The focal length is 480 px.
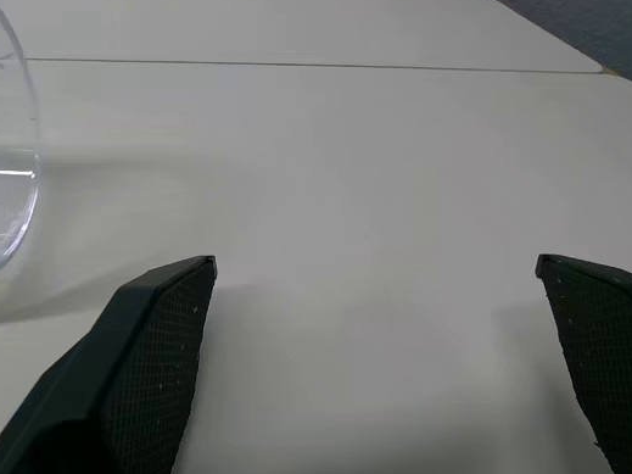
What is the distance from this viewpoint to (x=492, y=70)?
0.916 ft

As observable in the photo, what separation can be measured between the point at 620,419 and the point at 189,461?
73 millimetres

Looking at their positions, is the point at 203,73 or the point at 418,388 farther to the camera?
the point at 203,73

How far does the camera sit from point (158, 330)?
7.3 centimetres

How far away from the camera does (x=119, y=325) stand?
0.068 m

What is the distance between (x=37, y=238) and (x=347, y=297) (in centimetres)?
8.4

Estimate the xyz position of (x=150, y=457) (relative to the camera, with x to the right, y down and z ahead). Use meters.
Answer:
(-0.024, 0.032, 0.070)

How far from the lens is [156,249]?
0.129 metres

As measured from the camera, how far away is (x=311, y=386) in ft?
0.337

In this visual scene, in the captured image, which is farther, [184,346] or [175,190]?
[175,190]

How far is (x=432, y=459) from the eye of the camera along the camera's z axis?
0.310 ft

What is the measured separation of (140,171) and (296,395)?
9.1 cm

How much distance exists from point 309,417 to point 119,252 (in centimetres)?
6.7

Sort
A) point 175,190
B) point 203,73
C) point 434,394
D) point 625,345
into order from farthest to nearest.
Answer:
1. point 203,73
2. point 175,190
3. point 434,394
4. point 625,345

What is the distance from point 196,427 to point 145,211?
6.9cm

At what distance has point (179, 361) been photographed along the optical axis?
81mm

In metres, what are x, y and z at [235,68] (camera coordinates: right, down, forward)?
(-0.038, -0.080, 0.228)

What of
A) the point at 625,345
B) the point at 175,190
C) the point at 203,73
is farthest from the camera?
the point at 203,73

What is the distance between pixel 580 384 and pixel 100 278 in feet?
0.357

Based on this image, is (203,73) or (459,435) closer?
(459,435)

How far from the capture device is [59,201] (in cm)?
13.8

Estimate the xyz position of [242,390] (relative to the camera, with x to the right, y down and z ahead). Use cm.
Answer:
(-1.5, 3.2, 10.0)

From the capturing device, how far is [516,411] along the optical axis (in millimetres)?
101
